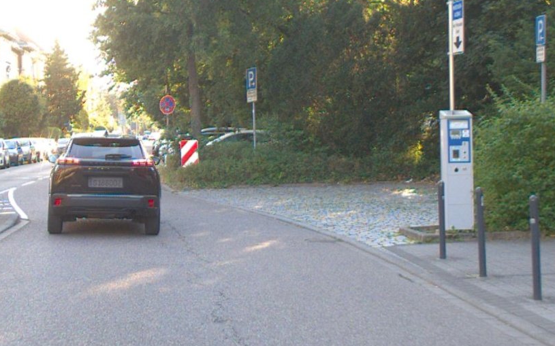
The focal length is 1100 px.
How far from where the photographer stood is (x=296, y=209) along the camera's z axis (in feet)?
75.9

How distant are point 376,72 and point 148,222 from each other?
16.2 metres

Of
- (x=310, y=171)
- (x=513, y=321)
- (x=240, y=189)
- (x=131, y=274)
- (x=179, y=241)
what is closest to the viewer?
(x=513, y=321)

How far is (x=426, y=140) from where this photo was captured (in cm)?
3526

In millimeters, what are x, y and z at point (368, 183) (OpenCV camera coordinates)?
(2591, 280, 31829)

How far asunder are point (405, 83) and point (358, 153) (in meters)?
2.65

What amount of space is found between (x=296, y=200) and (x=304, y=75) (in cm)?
692

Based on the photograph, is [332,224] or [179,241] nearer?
[179,241]

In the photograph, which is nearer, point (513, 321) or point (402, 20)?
point (513, 321)

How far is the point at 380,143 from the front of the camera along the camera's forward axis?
32.6m

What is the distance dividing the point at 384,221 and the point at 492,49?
25.0 feet

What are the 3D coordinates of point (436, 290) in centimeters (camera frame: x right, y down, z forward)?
(162, 115, 1146)

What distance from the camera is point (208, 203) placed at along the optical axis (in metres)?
25.7

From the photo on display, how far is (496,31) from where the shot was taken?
27.6 metres

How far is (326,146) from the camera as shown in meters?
33.0

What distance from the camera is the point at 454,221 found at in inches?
633

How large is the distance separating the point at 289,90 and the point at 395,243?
16.9 meters

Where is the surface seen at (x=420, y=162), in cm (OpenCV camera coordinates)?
(414, -31, 3243)

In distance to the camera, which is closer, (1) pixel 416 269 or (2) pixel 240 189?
(1) pixel 416 269

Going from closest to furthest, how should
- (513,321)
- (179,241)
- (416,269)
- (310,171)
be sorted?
(513,321), (416,269), (179,241), (310,171)

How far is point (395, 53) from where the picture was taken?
105 feet

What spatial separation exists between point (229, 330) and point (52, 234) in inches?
331

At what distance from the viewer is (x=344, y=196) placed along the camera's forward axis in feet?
86.4
